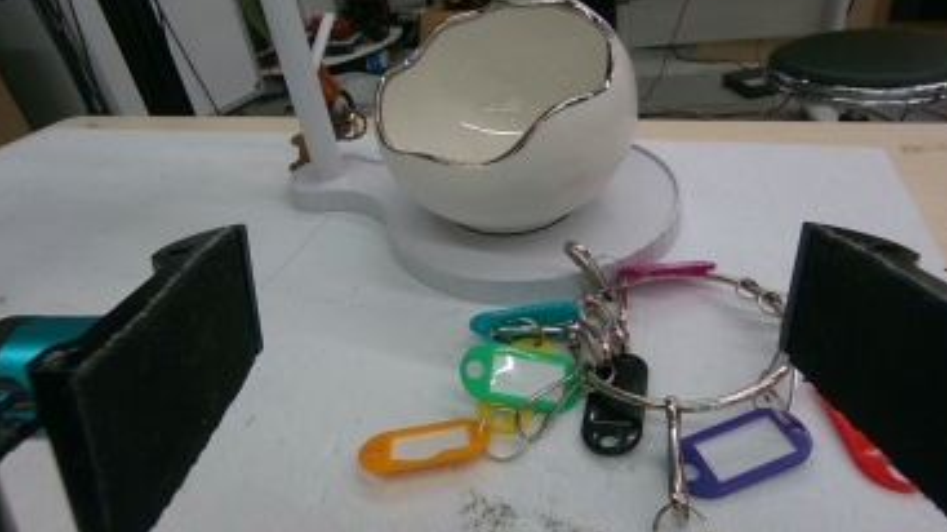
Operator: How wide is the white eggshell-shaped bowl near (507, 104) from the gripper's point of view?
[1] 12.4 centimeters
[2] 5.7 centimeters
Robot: [1] 12.4 centimeters
